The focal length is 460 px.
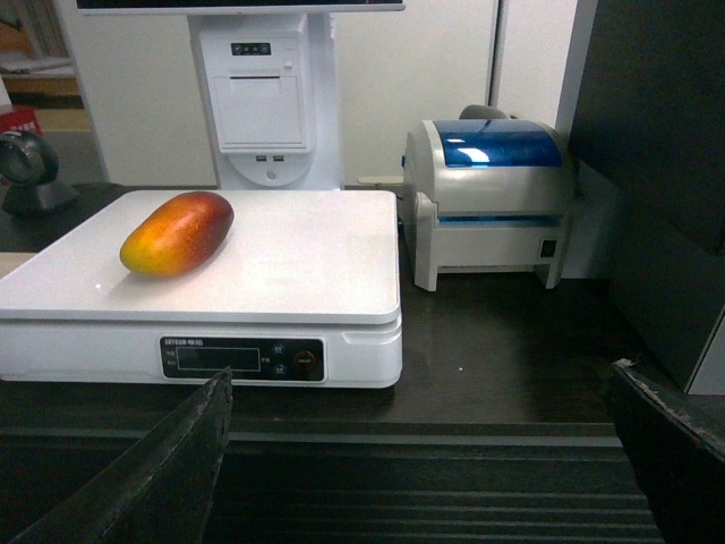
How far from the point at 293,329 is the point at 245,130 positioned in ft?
1.144

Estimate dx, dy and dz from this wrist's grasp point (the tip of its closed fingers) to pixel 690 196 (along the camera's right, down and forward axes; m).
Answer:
(0.198, -0.078, 0.195)

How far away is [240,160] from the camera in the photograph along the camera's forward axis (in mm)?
636

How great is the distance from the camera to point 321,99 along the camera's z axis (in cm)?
60.4

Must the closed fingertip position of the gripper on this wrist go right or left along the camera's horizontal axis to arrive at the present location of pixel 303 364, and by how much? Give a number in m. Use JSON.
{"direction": "left", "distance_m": 0.064}

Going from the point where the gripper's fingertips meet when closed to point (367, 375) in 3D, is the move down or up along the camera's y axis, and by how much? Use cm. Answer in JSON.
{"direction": "down", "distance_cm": 5.5}

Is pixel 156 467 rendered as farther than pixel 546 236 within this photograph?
No

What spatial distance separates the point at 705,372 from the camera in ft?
1.252

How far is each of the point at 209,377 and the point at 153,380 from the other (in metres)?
0.051

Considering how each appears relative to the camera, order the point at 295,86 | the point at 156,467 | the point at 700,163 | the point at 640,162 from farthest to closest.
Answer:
1. the point at 295,86
2. the point at 640,162
3. the point at 700,163
4. the point at 156,467

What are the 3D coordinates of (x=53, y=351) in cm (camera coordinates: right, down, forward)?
(-26.0, 5.7, 37.2)

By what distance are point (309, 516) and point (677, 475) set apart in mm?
406

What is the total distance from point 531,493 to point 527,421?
81 mm

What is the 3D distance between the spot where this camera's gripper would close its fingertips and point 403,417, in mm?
294

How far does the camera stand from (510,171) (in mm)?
482

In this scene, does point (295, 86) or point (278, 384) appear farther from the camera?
point (295, 86)

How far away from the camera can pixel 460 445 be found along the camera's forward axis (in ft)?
1.262

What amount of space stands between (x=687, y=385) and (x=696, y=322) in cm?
5.9

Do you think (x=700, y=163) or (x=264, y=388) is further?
(x=264, y=388)

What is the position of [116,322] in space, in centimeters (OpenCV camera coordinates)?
(-20.5, 3.2, 36.3)

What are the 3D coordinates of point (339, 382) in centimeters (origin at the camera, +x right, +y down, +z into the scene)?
(-2.7, 8.3, 37.8)

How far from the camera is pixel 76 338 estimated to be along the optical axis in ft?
1.200

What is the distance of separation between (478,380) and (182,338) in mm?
258

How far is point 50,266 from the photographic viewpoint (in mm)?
418

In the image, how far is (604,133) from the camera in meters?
0.421

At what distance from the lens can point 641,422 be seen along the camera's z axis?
0.085m

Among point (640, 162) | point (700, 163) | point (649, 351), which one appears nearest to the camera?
point (700, 163)
